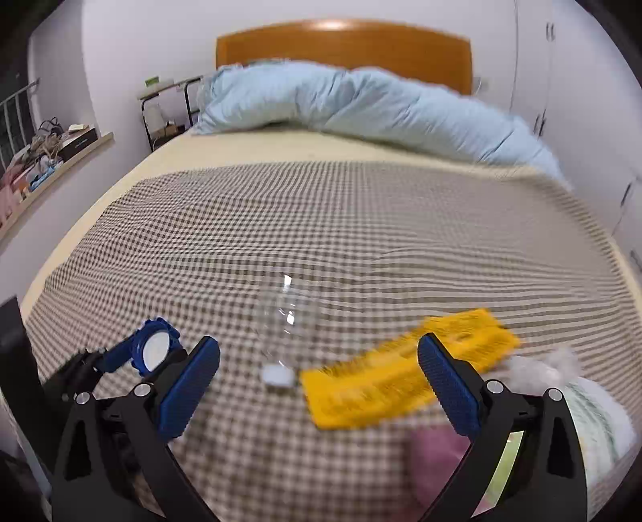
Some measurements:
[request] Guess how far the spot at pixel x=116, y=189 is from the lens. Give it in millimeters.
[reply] 613
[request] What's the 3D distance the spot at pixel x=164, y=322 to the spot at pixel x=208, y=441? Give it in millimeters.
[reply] 117
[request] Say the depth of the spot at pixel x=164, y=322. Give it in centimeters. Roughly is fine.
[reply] 18
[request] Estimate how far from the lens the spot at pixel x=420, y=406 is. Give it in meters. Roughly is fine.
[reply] 0.19
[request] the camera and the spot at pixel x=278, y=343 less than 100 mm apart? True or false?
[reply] False
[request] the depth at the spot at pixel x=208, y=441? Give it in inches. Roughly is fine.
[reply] 7
